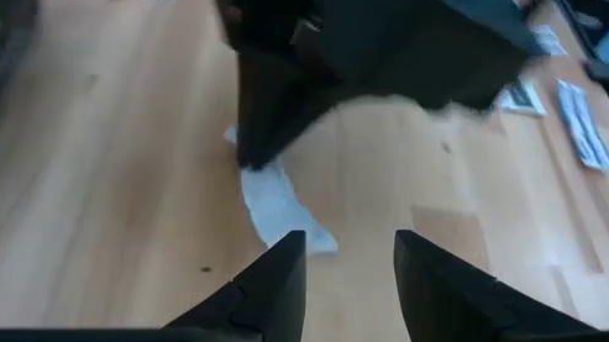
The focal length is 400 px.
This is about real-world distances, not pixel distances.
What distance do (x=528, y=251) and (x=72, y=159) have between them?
0.839 feet

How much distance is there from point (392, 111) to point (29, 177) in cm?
20.8

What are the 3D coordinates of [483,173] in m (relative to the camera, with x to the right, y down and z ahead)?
(0.120, 0.002, 0.264)

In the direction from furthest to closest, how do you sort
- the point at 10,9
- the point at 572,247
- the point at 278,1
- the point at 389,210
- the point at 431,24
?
the point at 572,247, the point at 389,210, the point at 10,9, the point at 278,1, the point at 431,24

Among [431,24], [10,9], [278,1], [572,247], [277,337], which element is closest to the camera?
[277,337]

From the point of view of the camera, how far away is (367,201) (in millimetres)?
225

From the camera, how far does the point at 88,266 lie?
16.7 centimetres

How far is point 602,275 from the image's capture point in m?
0.24

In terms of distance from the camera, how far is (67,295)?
0.16 metres

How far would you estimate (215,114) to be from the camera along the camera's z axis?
8.98 inches

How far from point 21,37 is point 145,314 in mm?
152

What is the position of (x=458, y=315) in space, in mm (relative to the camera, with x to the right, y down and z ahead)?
(27, 25, 68)

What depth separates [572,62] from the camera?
1.267 feet

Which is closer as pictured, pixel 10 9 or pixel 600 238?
pixel 10 9

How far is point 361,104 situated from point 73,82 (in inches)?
6.61

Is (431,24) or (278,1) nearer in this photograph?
(431,24)

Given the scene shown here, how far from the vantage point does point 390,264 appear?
0.21 metres

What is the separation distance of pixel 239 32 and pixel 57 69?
0.396 feet

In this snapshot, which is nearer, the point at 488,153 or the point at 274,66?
the point at 274,66

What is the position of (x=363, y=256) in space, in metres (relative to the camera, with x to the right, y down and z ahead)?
(0.031, 0.044, 0.205)

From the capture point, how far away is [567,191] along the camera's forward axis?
0.28m

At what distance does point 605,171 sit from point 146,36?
1.141 ft

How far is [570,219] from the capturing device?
26.4 centimetres
